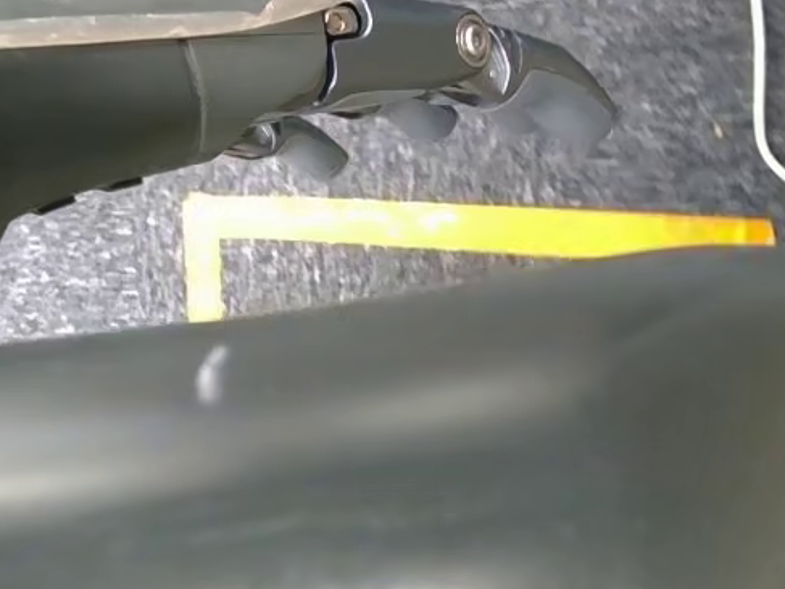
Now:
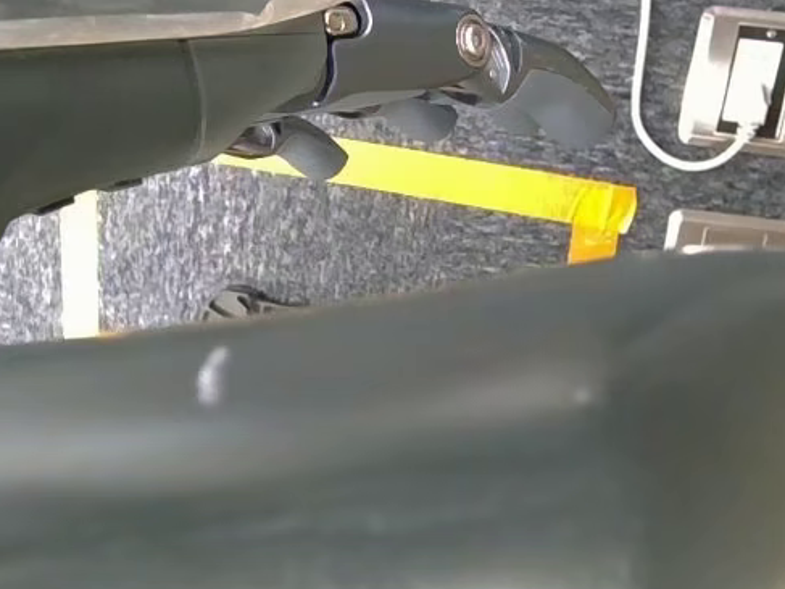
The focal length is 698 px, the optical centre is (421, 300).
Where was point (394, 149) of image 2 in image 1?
[504, 208]
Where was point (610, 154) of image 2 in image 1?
[737, 188]
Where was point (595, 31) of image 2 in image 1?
[705, 62]
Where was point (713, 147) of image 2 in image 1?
out of view
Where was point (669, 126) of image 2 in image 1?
out of view
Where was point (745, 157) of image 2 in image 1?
out of view
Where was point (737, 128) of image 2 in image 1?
out of view
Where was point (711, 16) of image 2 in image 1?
out of view
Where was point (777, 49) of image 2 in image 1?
out of view
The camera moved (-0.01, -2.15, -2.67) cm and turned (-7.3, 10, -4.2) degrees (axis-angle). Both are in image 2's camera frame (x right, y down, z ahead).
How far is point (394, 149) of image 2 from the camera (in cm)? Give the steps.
Same point in image 1: (504, 208)
Lens distortion: small
Corrected for the turn = (504, 208) rotated by (7.3, -10, 4.2) degrees = (392, 118)
Parallax in y = 118 - 149 = -31 px
Pixels from centre = 118 - 300 = -182 px
Depth = (focal length * move down - pixels from centre * move ahead) / parallax = (698 * (-2.15) - (-182) * (-2.67)) / (-31) = (-1500.7 - 485.94) / (-31) = -1986.64 / (-31) = 64.1 cm
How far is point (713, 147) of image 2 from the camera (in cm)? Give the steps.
Same point in image 1: out of view, so can't triangulate
Depth by eye ≈ 59.7 cm
